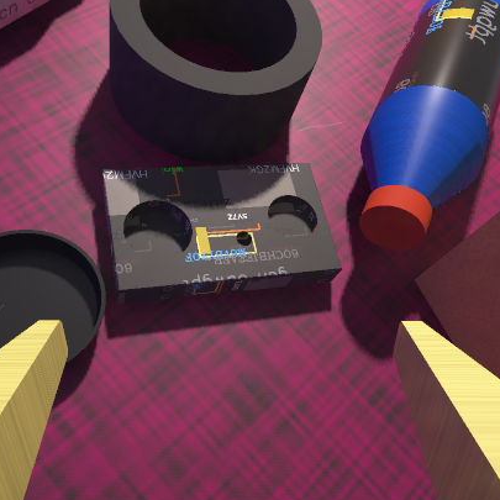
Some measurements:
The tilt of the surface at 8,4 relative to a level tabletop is 88 deg.
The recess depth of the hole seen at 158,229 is 0.4 in.
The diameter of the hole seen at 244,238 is 0.3 in.
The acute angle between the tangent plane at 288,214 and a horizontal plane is 0 deg.
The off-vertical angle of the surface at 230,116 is 0 deg.
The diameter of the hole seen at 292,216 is 1.0 in.
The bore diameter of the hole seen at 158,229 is 1.2 in.
